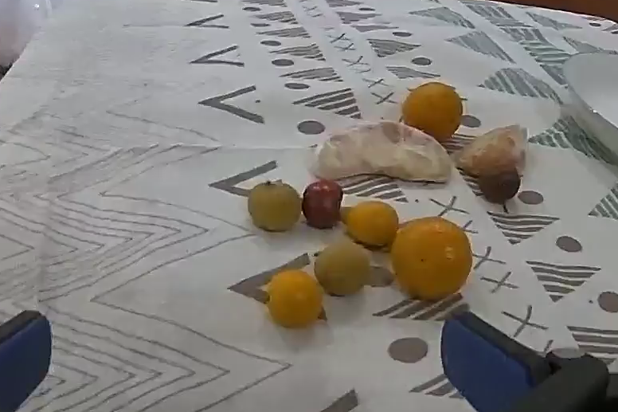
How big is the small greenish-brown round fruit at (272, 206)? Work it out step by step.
Actual span ~ 2.8 cm
Opposite edges: (248, 206), (300, 206)
Span in the image = 300 - 248 = 52 px
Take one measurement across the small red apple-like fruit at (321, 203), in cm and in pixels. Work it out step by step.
Actual span ~ 2.6 cm
Opposite edges: (318, 228), (324, 179)
Span in the image = sqrt((324 - 318)**2 + (228 - 179)**2) = 49 px
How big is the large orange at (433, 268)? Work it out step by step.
Actual span ~ 4.0 cm
Opposite edges: (423, 219), (440, 299)
Span in the image = sqrt((440 - 423)**2 + (299 - 219)**2) = 82 px
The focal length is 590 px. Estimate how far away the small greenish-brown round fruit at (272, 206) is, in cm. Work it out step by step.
Distance from the camera = focal length * actual span / span in the image = 590 * 2.8 / 52 = 31.8 cm
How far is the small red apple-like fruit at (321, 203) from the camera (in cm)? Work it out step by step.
Distance from the camera = focal length * actual span / span in the image = 590 * 2.6 / 49 = 31.3 cm
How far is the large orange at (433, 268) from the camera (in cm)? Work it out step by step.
Distance from the camera = focal length * actual span / span in the image = 590 * 4.0 / 82 = 28.8 cm
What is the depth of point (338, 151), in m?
0.362
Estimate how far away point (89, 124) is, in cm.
39.0
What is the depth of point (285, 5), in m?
0.616
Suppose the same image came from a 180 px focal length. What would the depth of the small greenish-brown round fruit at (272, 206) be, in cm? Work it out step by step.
Distance from the camera = focal length * actual span / span in the image = 180 * 2.8 / 52 = 9.7 cm
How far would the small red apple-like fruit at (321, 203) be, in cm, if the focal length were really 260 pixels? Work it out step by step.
Distance from the camera = focal length * actual span / span in the image = 260 * 2.6 / 49 = 13.8 cm
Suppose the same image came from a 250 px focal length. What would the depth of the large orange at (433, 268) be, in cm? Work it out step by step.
Distance from the camera = focal length * actual span / span in the image = 250 * 4.0 / 82 = 12.2 cm
